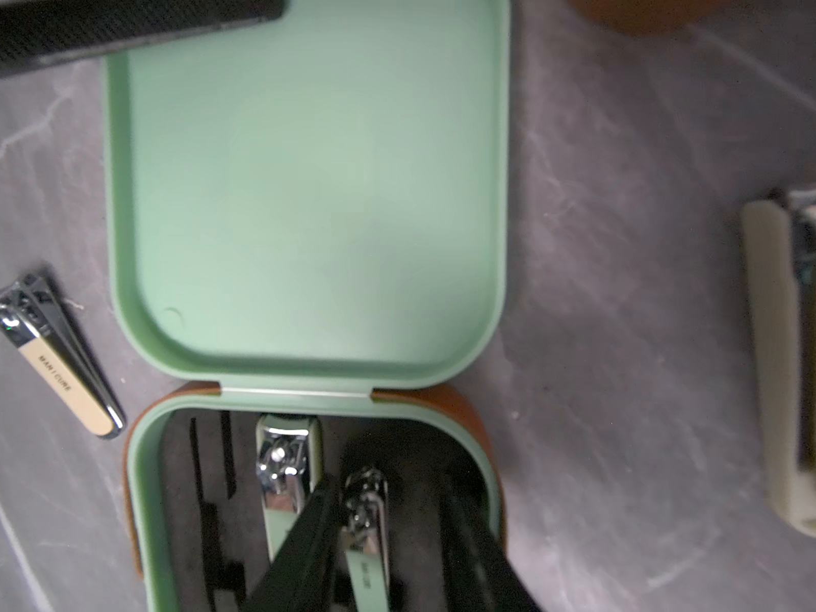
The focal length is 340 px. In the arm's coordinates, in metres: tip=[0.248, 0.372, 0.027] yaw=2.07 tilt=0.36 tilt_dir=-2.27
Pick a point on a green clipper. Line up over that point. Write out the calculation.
Green clipper: pixel (367, 562)
Going straight down, the gripper lands at: (373, 484)
Gap right in the image ≈ -0.002 m
Gap up in the image ≈ -0.024 m
Image right, in the arm's axes = (cos(yaw), sin(yaw)) = (cos(2.07), sin(2.07)) = (-0.479, 0.878)
Image up, in the arm's axes = (-sin(yaw), cos(yaw)) = (-0.878, -0.479)
Move = gap right · image right + gap up · image up = -0.002 · (-0.479, 0.878) + (-0.024) · (-0.878, -0.479) = (0.022, 0.010) m
New position = tip + move = (0.248, 0.372) + (0.022, 0.010) = (0.270, 0.382) m
Distance to move = √(0.022² + 0.010²) = 0.024 m
Lined up before the move (within 0.02 m)? 0.024 ≥ 0.02, so no
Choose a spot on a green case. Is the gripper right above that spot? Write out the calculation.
Green case: pixel (308, 184)
Going straight down, the gripper lands at: (373, 484)
Gap right in the image ≈ -0.019 m
Gap up in the image ≈ 0.080 m
Image right, in the arm's axes = (cos(yaw), sin(yaw)) = (cos(2.07), sin(2.07)) = (-0.479, 0.878)
Image up, in the arm's axes = (-sin(yaw), cos(yaw)) = (-0.878, -0.479)
Move = gap right · image right + gap up · image up = -0.019 · (-0.479, 0.878) + 0.080 · (-0.878, -0.479) = (-0.061, -0.055) m
New position = tip + move = (0.248, 0.372) + (-0.061, -0.055) = (0.187, 0.317) m
Distance to move = √((-0.061)² + (-0.055)²) = 0.082 m
Lined up (within 0.02 m)? 0.082 ≥ 0.02, so no
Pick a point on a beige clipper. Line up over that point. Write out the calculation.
Beige clipper: pixel (53, 373)
Going straight down, the gripper lands at: (373, 484)
Gap right in the image ≈ -0.108 m
Gap up in the image ≈ 0.025 m
Image right, in the arm's axes = (cos(yaw), sin(yaw)) = (cos(2.07), sin(2.07)) = (-0.479, 0.878)
Image up, in the arm's axes = (-sin(yaw), cos(yaw)) = (-0.878, -0.479)
Move = gap right · image right + gap up · image up = -0.108 · (-0.479, 0.878) + 0.025 · (-0.878, -0.479) = (0.030, -0.107) m
New position = tip + move = (0.248, 0.372) + (0.030, -0.107) = (0.278, 0.265) m
Distance to move = √(0.030² + (-0.107)²) = 0.111 m
Lined up before the move (within 0.02 m)? 0.111 ≥ 0.02, so no
